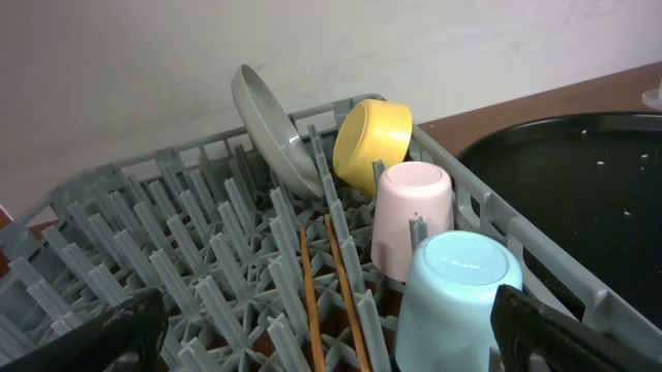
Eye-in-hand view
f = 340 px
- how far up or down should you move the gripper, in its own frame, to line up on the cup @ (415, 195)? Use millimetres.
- down 45 mm
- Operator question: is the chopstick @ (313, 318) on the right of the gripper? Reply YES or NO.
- NO
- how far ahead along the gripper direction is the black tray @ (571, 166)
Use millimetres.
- about 304 mm
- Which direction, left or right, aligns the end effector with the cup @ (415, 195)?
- right
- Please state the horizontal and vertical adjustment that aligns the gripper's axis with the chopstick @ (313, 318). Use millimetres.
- left 14 mm and down 146 mm
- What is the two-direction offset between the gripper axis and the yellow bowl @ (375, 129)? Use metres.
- right 0.047 m and down 0.030 m
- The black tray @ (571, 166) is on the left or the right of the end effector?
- right
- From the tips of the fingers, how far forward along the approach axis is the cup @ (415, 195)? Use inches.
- about 6.0 in
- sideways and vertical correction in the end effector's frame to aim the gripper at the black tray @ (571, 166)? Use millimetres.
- right 291 mm and down 84 mm
